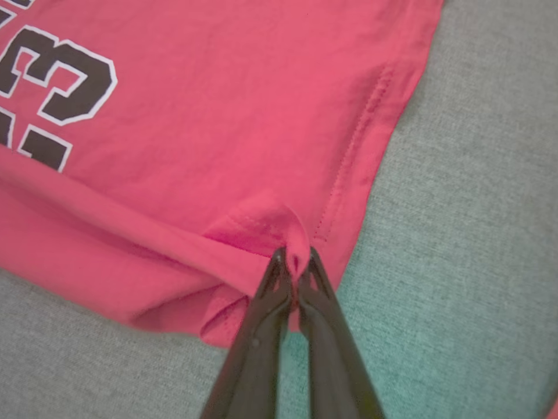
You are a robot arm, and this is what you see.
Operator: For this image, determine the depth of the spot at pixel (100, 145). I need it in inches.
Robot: The depth is 5.7in.
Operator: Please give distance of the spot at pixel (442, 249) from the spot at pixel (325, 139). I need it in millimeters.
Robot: Around 71mm.
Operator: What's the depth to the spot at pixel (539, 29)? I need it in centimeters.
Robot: 14.9cm from the camera.
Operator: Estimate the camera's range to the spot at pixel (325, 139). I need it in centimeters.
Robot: The spot at pixel (325, 139) sits about 13.2cm away.
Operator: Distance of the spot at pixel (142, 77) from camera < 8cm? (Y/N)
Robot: N
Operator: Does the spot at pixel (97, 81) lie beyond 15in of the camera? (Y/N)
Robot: N
